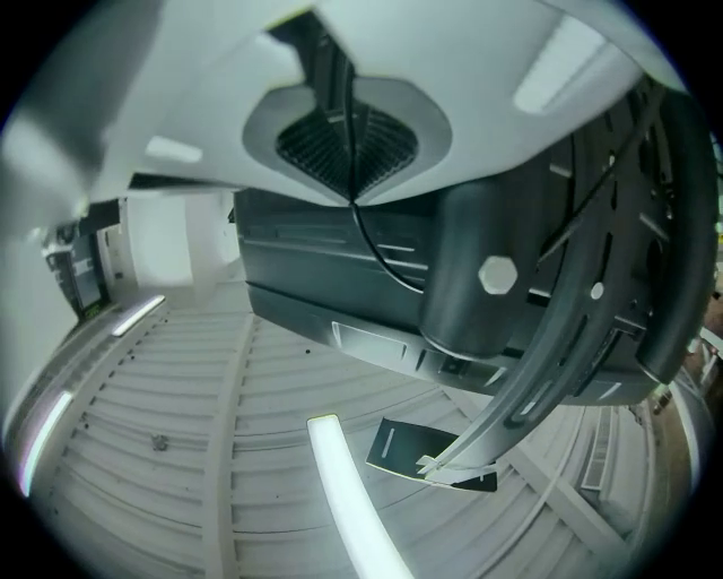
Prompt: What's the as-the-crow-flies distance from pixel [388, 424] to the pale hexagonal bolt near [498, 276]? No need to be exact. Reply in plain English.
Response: About 38 centimetres, straight-line.

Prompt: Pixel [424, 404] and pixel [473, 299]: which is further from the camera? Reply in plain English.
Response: Farther: pixel [424, 404]

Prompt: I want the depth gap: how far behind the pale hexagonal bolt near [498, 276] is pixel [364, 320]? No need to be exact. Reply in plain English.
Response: Looks like 21 centimetres.

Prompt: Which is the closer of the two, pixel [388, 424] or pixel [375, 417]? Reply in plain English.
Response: I'd say pixel [388, 424].

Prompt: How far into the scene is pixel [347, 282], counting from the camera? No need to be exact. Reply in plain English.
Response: I'd say 24 centimetres.

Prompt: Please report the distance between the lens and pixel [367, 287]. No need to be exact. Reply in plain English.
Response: It's roughly 23 centimetres from the lens.

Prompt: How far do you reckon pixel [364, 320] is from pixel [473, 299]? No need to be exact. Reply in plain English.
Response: Just about 21 centimetres.

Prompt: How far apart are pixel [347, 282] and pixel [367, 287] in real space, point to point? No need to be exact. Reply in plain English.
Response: 3 centimetres or so.

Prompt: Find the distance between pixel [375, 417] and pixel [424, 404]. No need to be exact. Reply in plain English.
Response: approx 49 centimetres

